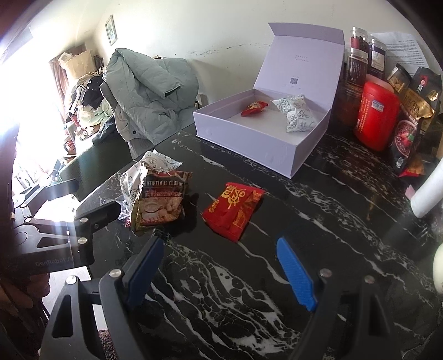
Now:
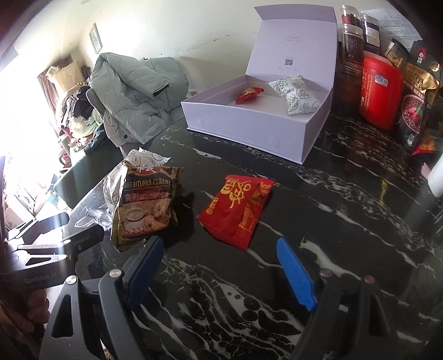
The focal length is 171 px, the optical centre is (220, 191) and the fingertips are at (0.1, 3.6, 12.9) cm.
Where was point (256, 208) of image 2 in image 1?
[247, 211]
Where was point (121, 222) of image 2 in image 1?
[140, 213]
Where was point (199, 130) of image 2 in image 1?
[207, 138]
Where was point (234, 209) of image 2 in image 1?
[231, 210]
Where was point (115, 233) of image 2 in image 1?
[133, 220]
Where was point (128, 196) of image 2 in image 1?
[147, 192]
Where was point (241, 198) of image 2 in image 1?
[236, 202]
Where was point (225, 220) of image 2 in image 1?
[223, 218]
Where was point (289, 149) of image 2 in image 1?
[281, 165]
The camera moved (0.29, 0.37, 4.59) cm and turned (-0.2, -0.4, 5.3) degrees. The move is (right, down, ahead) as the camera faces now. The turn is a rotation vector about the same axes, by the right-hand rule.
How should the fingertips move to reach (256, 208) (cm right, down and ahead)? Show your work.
Same point in image 1: (247, 211)
Lens distortion: small
Without the rotation = (247, 211) rotated by (0.2, 0.4, -5.3) degrees = (250, 208)
Parallax in x = 250 - 256 = -6 px, too small to triangulate
Depth by eye: about 16.0 cm
Right of the camera = (x - centre x) * depth / focal length = (256 - 220) * 16.0 / 171 = 3.4 cm
Down from the camera = (y - centre y) * depth / focal length = (208 - 191) * 16.0 / 171 = 1.6 cm
From the fingertips = (right, down, depth) - fingertips = (3.4, 1.6, 16.0) - (0.1, 3.6, 12.9) = (3.3, -2.0, 3.1) cm
Would the fingertips close on that exact spot? no
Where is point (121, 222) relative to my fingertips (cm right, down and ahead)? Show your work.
Same point in image 1: (140, 213)
Lens distortion: too large to triangulate
Depth by eye: about 14.3 cm
Right of the camera: about -9.5 cm
Down from the camera: about 3.0 cm
From the fingertips = (right, down, depth) - fingertips = (-9.5, 3.0, 14.3) - (0.1, 3.6, 12.9) = (-9.6, -0.6, 1.4) cm
Would the fingertips close on that exact spot? no
